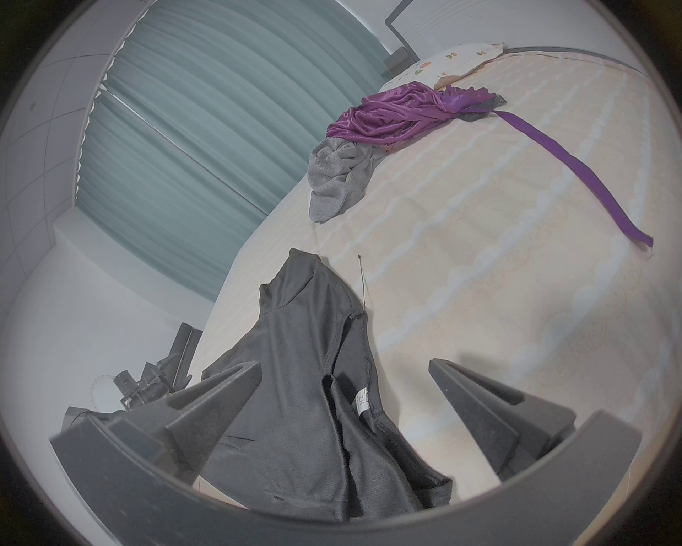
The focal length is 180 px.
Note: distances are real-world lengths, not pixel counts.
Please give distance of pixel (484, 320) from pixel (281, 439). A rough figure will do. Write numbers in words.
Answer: twenty-three centimetres
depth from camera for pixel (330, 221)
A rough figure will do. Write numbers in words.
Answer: thirty-eight centimetres
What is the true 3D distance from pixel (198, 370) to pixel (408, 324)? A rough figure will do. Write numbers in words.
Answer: eighty-three centimetres
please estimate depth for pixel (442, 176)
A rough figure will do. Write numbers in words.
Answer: twenty-one centimetres
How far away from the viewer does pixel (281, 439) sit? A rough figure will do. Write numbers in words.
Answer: sixteen centimetres
